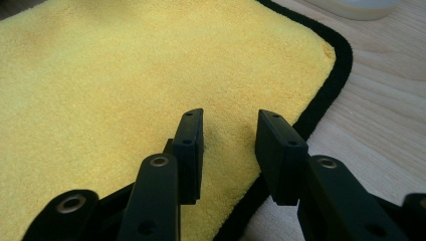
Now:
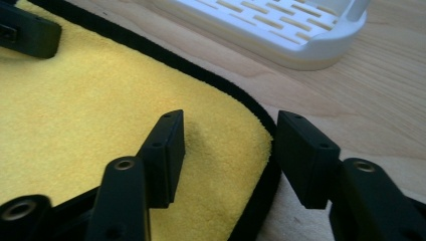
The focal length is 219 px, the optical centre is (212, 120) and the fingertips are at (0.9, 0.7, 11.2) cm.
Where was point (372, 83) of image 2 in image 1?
[416, 33]
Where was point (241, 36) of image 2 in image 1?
out of view
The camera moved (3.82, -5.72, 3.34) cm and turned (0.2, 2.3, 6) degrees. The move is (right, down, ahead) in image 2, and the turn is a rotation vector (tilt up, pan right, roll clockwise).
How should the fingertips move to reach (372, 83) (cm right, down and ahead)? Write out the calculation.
In image 1: (416, 33)
Lens distortion: small
Corrected for the turn = (416, 33) rotated by (-0.2, -2.3, -6) degrees = (390, 17)
Disparity in y = 17 - 83 = -66 px
Pixels from centre = 17 - 120 = -103 px
Depth = (focal length * move down - pixels from centre * move ahead) / disparity = (219 * (-5.72) - (-103) * 3.34) / (-66) = (-1252.68 - (-344.02)) / (-66) = -908.66 / (-66) = 13.8 cm
Right of the camera = (x - centre x) * depth / focal length = (372 - 212) * 13.8 / 219 = 10.1 cm
Down from the camera = (y - centre y) * depth / focal length = (83 - 120) * 13.8 / 219 = -2.3 cm
Offset = (right, down, depth) - fingertips = (10.1, -2.3, 13.8) - (0.9, 0.7, 11.2) = (9.2, -3.0, 2.6) cm
Would closing now pinch that exact spot? no
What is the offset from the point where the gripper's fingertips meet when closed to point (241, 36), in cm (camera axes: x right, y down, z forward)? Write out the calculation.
In image 1: out of view, so can't triangulate
Depth by eye ~ 14.7 cm
Right of the camera = (x - centre x) * depth / focal length = (241 - 212) * 14.7 / 219 = 1.9 cm
Down from the camera = (y - centre y) * depth / focal length = (36 - 120) * 14.7 / 219 = -5.6 cm
Offset = (right, down, depth) - fingertips = (1.9, -5.6, 14.7) - (0.9, 0.7, 11.2) = (1.0, -6.3, 3.5) cm
Would closing now pinch that exact spot? no
